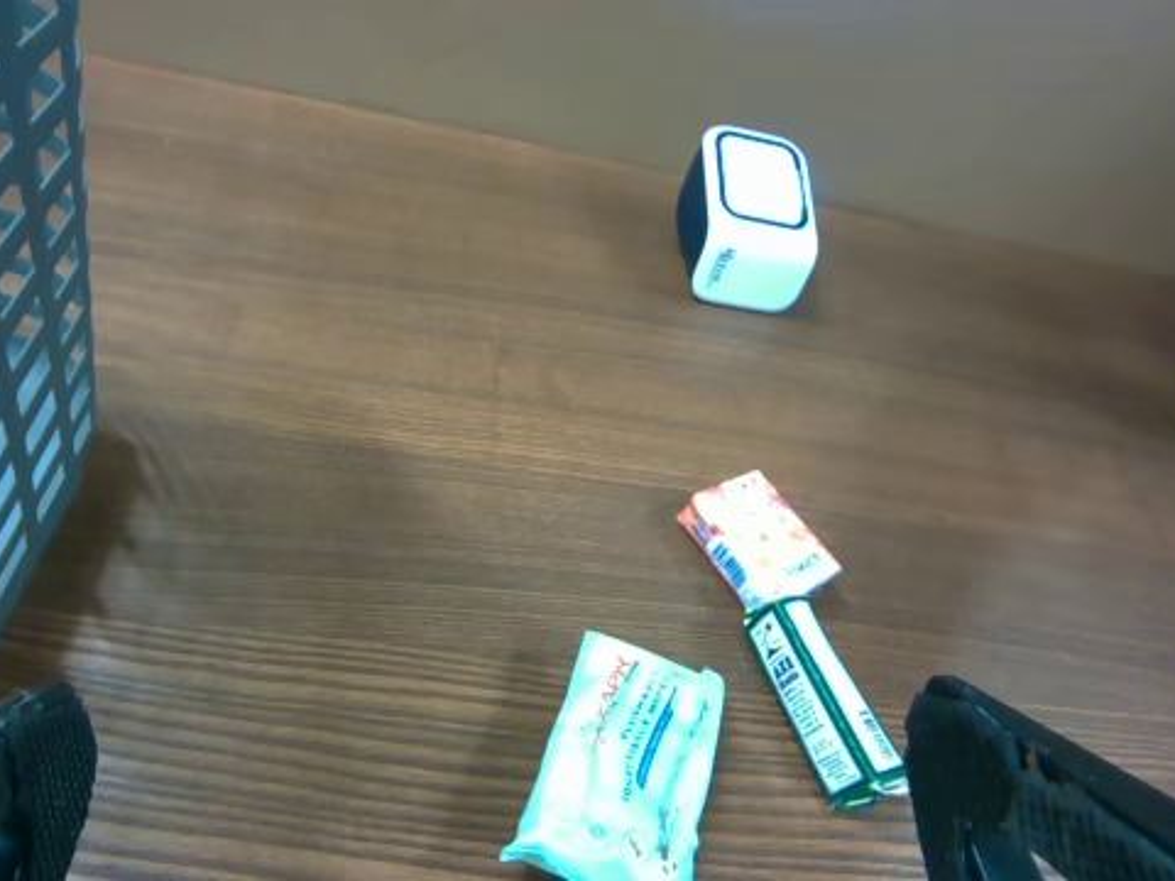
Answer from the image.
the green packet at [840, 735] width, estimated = 3.5 cm.
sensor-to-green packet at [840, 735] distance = 36.2 cm.
